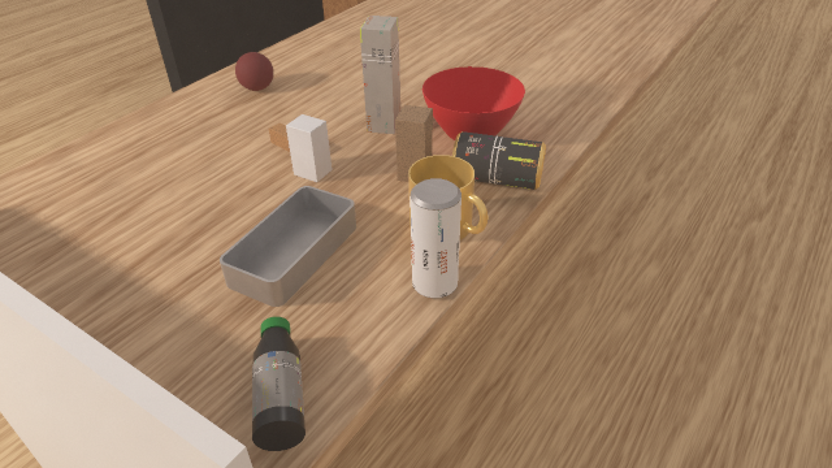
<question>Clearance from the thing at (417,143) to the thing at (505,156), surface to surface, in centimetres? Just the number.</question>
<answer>3.6</answer>
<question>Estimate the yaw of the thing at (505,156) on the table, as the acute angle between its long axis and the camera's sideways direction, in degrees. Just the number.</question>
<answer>16</answer>
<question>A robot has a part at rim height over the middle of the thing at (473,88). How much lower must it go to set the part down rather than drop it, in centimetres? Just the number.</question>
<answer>6.7</answer>
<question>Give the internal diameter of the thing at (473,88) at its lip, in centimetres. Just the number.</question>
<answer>15.4</answer>
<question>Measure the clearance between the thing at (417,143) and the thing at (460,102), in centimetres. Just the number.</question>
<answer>4.7</answer>
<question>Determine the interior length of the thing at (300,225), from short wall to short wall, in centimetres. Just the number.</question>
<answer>16.4</answer>
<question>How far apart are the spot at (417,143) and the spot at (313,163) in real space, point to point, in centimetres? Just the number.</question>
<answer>15.0</answer>
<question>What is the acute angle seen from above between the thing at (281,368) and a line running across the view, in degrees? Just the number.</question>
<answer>79</answer>
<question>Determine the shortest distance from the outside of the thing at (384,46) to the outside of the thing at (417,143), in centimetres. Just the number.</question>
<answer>9.0</answer>
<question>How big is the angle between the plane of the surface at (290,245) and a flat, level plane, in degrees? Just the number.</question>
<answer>0</answer>
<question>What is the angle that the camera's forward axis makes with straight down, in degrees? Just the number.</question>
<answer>50</answer>
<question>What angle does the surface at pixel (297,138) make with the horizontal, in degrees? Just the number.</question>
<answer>90</answer>
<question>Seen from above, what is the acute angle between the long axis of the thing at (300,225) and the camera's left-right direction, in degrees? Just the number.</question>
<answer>62</answer>
